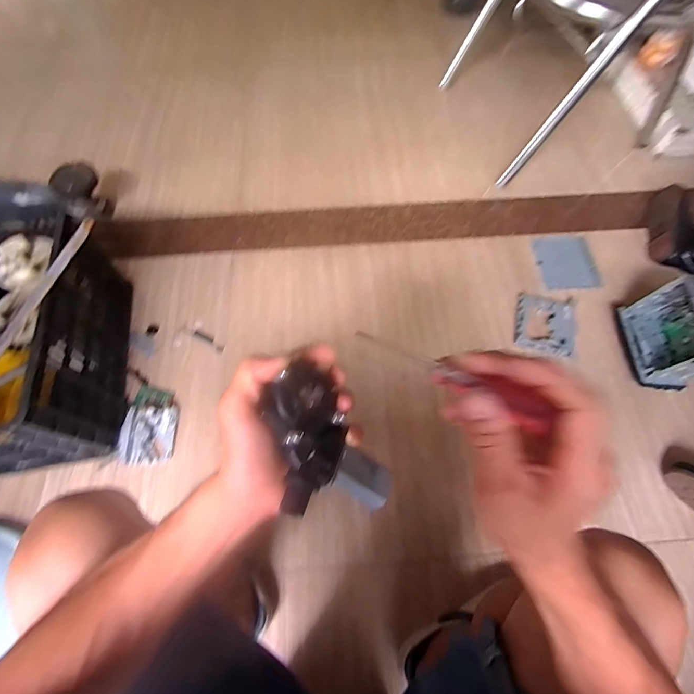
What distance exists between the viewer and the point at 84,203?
1.052m

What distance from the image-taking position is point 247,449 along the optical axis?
10.45 inches

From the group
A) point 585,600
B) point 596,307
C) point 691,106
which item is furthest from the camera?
point 691,106

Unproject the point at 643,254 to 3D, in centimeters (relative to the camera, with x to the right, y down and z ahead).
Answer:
(78.5, -24.4, 100.0)

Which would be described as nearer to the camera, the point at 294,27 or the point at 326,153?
the point at 326,153

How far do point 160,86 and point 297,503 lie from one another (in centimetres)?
178.2

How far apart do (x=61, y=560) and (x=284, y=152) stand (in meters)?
1.243

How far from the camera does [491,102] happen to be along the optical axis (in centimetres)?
129.5

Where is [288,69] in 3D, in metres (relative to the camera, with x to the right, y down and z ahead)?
(-0.231, -1.071, 1.425)

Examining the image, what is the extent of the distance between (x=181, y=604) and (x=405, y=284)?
839mm

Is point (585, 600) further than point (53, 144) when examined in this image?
No

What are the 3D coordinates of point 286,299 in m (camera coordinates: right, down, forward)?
(-0.164, -0.125, 0.973)

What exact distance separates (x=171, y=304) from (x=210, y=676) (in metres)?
0.831

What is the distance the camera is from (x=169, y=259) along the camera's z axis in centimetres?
104.6

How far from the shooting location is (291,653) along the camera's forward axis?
2.140ft

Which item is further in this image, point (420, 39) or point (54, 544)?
point (420, 39)

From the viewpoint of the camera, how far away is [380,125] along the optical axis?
1259mm

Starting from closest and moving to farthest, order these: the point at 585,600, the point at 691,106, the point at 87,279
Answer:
the point at 585,600 < the point at 87,279 < the point at 691,106

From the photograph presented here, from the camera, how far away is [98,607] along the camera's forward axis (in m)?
0.248

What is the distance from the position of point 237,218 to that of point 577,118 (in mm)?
1251

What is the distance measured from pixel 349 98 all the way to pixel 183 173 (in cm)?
65.3

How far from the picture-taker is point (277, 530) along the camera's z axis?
729 millimetres

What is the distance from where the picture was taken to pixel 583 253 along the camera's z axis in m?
1.011
